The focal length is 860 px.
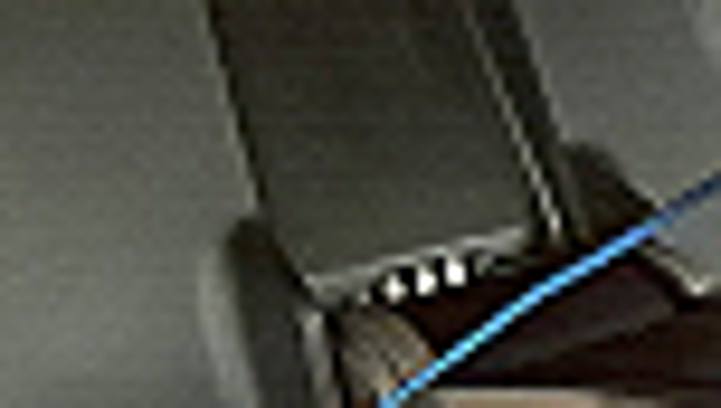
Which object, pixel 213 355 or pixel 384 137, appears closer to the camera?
pixel 213 355

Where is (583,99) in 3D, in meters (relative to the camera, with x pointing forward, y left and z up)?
(0.527, -0.132, 0.063)

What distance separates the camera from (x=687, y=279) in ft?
1.33

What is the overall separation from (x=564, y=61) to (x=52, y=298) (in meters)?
0.33

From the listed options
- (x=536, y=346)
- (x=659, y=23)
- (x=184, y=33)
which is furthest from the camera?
(x=659, y=23)

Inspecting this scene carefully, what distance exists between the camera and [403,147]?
1.655ft

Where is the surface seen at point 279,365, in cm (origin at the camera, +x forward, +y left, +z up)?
(40.2, 3.8, -7.5)

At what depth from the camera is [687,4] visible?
0.58 meters

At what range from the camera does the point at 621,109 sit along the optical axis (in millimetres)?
538

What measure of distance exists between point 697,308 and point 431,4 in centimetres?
25.6

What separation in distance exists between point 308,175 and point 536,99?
5.85 inches

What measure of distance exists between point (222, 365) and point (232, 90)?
0.517ft

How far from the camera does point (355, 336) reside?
0.38 m

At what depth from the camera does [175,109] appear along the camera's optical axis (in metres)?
0.43

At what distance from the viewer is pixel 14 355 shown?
387mm

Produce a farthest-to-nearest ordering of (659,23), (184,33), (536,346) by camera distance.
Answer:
(659,23), (184,33), (536,346)

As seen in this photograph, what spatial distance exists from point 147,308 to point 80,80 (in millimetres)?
119

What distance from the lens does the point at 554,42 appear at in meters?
0.53

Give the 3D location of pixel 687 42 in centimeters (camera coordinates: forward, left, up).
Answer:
(57.0, -20.8, 10.4)

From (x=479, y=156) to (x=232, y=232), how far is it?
17.1 centimetres

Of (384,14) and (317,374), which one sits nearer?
(317,374)

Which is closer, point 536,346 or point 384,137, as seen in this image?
point 536,346

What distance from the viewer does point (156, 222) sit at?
0.42 metres
